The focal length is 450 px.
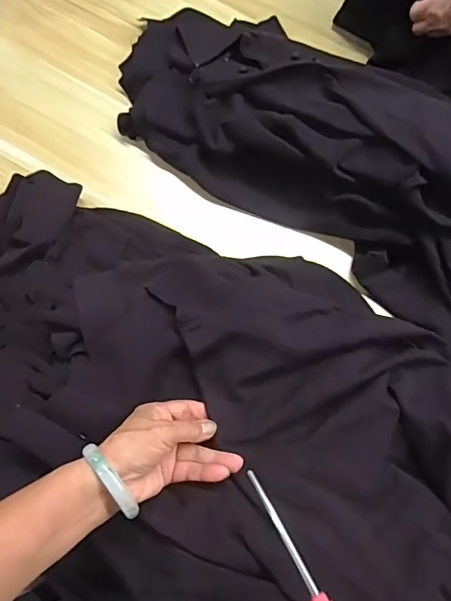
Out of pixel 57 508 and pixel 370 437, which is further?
pixel 370 437

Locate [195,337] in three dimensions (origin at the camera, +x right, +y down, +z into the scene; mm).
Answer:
(-29, 37, 441)

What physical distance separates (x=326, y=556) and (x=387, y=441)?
125 mm

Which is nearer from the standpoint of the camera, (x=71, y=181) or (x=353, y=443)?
(x=353, y=443)

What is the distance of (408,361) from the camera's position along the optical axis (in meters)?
0.49

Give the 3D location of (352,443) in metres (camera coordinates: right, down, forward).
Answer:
(0.125, 0.141, 0.440)

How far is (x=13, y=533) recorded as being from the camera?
1.047 feet

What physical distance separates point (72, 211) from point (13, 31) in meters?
0.30

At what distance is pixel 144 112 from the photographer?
0.60 m

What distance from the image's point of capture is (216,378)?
17.51 inches

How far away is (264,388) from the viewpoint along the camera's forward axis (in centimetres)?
44.7

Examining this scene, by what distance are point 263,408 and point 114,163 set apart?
0.40m

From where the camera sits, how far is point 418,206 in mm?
531

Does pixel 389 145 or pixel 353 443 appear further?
pixel 389 145

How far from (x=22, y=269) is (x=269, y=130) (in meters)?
0.34

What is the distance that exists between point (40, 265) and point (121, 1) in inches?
15.98

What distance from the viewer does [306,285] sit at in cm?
55.9

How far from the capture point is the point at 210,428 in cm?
41.9

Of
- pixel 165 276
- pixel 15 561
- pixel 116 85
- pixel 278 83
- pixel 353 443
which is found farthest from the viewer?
pixel 116 85

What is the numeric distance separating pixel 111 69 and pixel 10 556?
1.976 ft

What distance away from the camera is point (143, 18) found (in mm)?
661

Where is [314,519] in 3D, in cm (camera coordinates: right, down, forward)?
(8.3, 20.5, 41.0)

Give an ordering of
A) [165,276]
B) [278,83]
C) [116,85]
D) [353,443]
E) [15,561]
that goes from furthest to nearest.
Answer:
[116,85] → [278,83] → [165,276] → [353,443] → [15,561]
